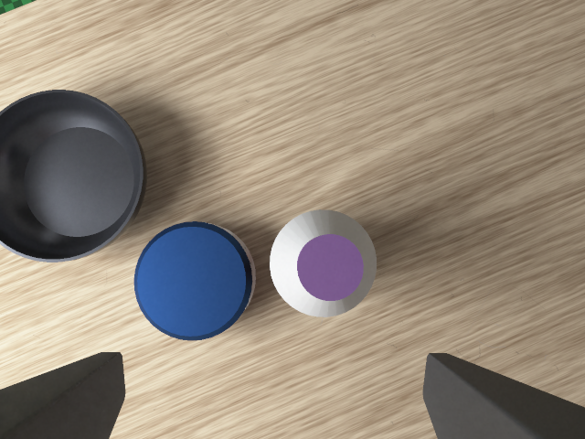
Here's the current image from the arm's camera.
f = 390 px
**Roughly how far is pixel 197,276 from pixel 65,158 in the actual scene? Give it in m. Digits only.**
0.147

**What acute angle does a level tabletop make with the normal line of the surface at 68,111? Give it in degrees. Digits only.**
39

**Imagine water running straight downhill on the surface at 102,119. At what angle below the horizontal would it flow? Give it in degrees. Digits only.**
48

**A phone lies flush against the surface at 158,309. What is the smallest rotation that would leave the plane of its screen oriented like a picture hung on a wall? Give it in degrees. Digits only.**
90

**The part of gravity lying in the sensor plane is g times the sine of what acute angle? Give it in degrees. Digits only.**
4

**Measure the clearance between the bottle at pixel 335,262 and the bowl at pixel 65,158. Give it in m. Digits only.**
0.103

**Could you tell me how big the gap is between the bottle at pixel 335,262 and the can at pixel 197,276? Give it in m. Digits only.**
0.017

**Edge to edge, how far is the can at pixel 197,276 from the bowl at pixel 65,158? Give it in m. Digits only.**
0.019

